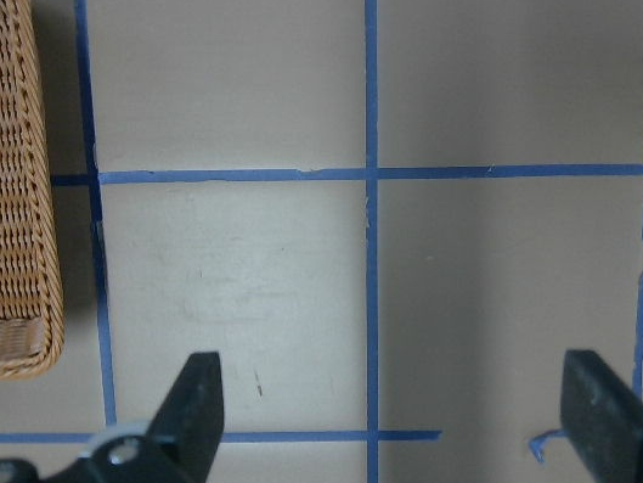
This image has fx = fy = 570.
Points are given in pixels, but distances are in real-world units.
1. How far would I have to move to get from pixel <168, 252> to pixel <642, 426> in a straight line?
437 millimetres
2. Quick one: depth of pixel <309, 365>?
508 millimetres
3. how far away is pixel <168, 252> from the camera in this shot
497 millimetres
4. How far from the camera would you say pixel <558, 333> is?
493 millimetres
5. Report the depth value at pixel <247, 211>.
487 millimetres
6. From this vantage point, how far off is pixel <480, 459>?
516 millimetres
